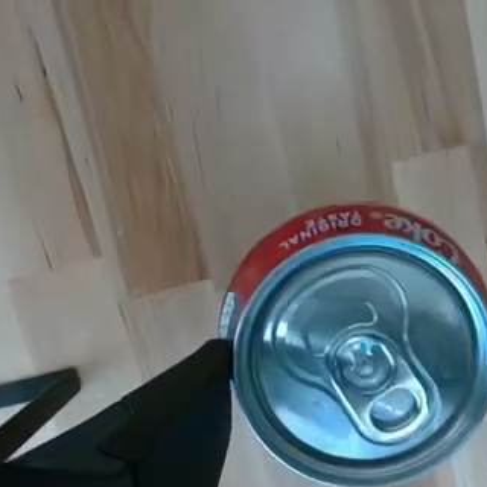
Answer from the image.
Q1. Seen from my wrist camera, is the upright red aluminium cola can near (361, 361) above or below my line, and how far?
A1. Approximately 0.2 inches up.

